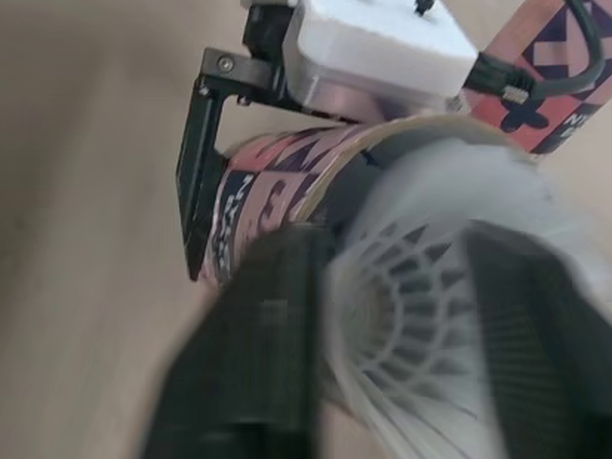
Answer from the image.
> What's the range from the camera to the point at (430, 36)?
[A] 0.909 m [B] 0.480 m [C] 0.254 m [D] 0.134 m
D
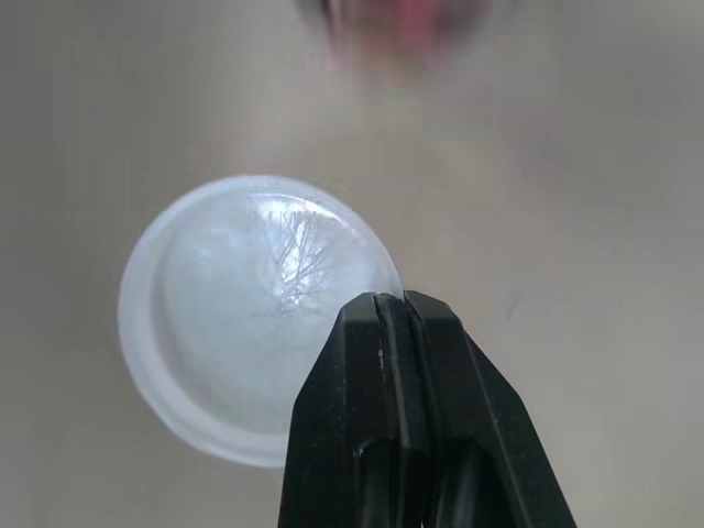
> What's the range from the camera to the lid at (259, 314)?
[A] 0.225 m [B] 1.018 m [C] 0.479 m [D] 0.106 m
D
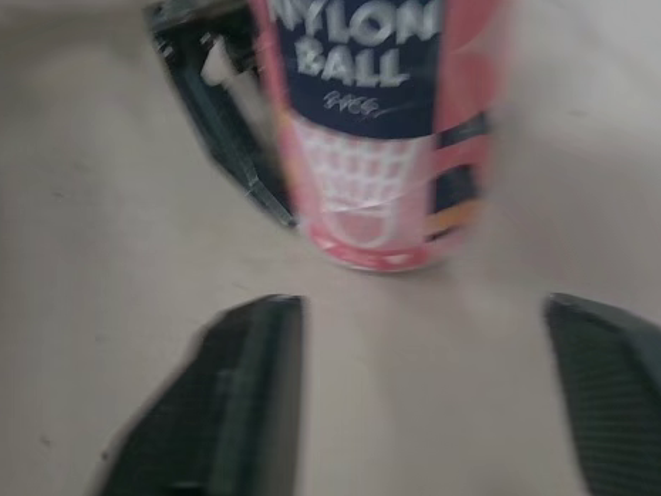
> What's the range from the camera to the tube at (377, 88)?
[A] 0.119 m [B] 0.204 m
A
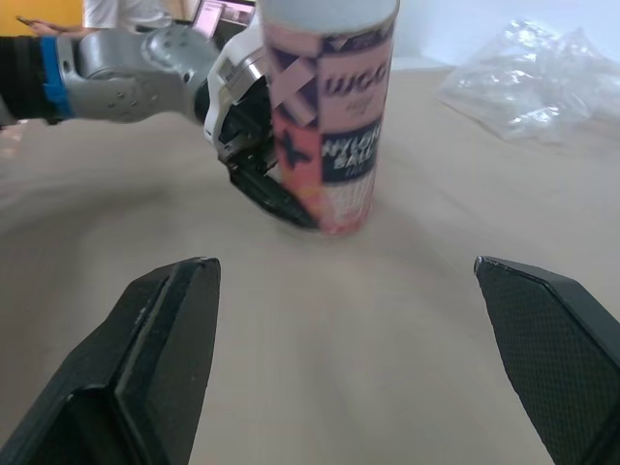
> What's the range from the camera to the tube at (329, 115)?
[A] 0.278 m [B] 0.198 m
B
